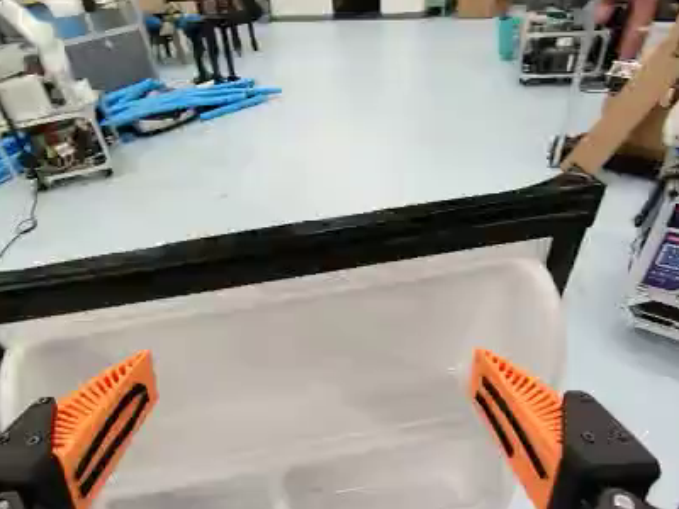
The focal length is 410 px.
**How far do you reckon the fridge door at x=277, y=357 is from the spot at x=4, y=19?**
292.5 cm

**Distance from camera to the fridge door at x=277, y=357: does it exceed 71 cm? (Y/N)**
N

**depth of the spot at x=4, y=19 relative to the spot at x=540, y=238, how much more**
184.7 cm

**Where along the depth axis is the spot at x=416, y=409, counting from the camera?**
35.1 cm

**please estimate depth for the spot at x=233, y=409**
32.6 cm

**Please identify which of the spot at x=172, y=467 and the spot at x=357, y=133 is nearest the camera.**
the spot at x=172, y=467

**Say the depth of the spot at x=303, y=304.**
28.8 cm

